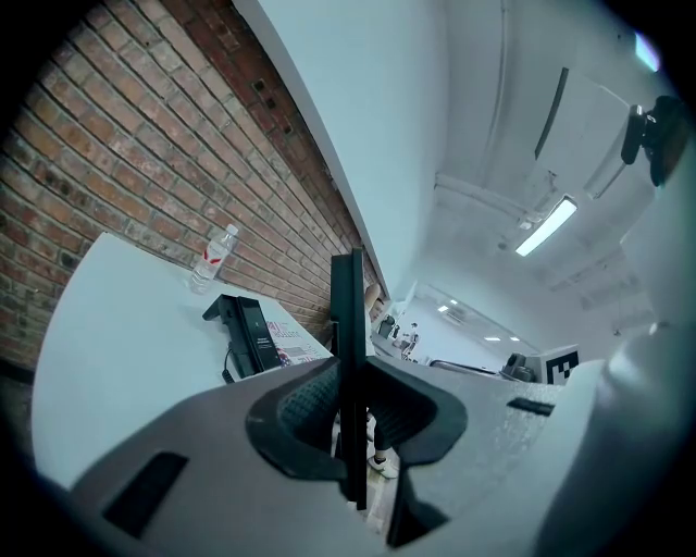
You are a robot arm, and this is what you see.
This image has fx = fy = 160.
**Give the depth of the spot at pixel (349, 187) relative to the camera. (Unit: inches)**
29.1

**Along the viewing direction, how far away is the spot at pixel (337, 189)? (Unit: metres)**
0.864

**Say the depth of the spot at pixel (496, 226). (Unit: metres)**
1.937

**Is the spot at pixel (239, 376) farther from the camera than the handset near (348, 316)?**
Yes.

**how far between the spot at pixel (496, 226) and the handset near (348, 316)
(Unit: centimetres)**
298.1

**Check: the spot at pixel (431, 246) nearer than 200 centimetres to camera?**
No.

